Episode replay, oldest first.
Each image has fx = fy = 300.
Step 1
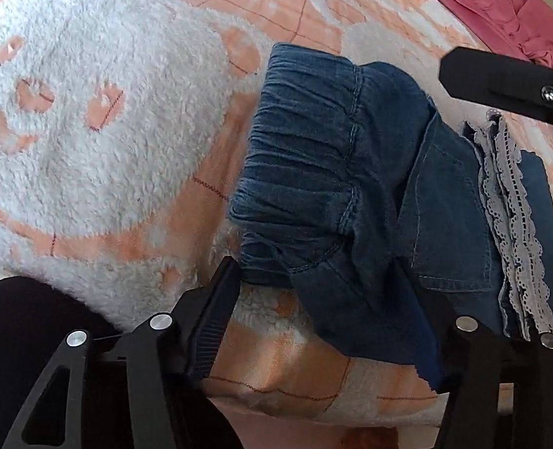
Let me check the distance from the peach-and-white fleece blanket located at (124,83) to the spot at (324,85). approximately 102 mm
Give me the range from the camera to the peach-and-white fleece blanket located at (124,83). approximately 129 mm
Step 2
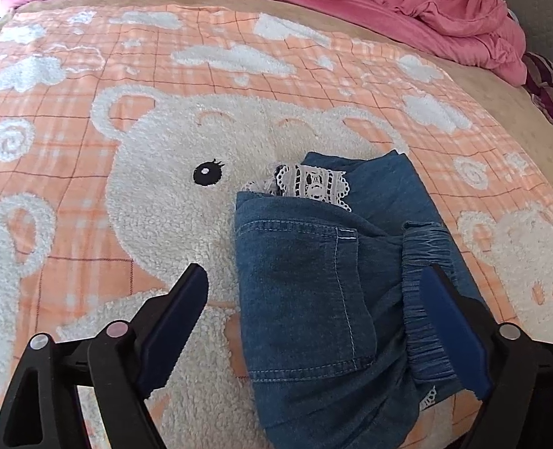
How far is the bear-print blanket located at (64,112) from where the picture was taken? approximately 263 mm
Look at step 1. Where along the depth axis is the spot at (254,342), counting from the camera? approximately 126 mm
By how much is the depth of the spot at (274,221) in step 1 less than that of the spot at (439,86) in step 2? 411 mm
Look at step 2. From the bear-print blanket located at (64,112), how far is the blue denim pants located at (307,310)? approximately 320 mm
